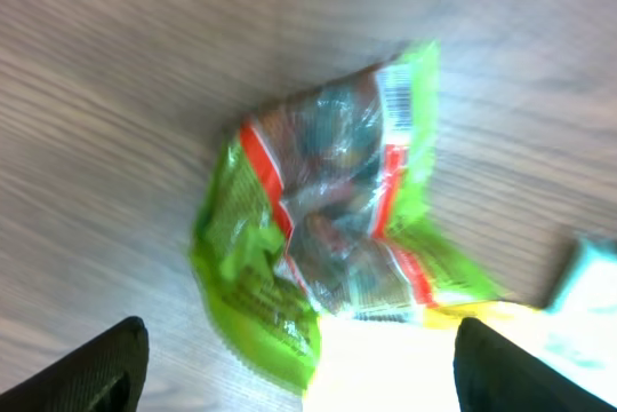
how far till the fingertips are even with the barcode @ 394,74 Estimated 0.113 m.
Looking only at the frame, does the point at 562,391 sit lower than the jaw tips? Yes.
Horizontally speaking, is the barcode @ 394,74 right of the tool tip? yes
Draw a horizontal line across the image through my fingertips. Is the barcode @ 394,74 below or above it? In the image, the barcode @ 394,74 is above the fingertips.
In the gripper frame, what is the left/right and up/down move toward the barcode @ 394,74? It's 0.047 m right and 0.051 m up in the gripper's frame.
